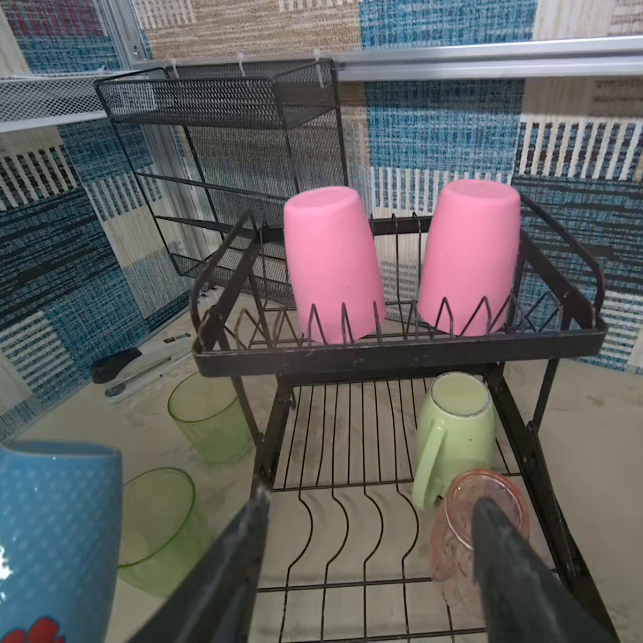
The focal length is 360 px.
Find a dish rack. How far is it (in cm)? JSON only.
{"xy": [342, 581], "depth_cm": 33.8}
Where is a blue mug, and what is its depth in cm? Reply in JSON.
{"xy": [17, 572], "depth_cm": 15.5}
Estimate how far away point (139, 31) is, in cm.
60.4
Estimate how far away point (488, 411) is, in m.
0.343
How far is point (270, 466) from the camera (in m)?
0.407
